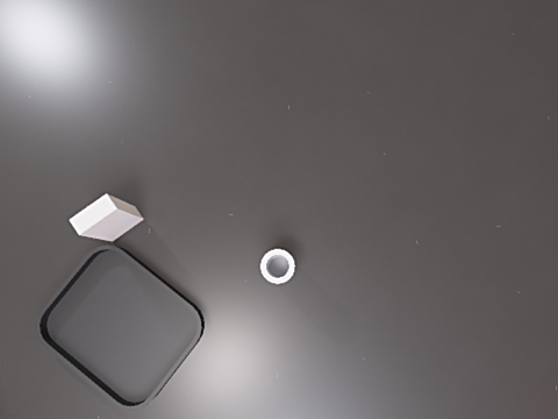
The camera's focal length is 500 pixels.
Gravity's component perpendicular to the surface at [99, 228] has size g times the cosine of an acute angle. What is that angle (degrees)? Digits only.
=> 89
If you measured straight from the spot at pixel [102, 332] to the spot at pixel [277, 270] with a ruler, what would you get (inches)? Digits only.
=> 7.7
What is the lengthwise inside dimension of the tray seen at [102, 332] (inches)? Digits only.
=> 5.5
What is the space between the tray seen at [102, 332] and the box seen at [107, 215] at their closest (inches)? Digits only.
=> 0.2
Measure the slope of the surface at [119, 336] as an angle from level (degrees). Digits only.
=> 0
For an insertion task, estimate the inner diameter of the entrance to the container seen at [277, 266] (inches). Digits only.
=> 0.9
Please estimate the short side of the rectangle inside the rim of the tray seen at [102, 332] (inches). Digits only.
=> 4.5
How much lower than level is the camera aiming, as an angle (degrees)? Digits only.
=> 82
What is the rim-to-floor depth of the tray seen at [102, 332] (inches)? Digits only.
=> 0.6
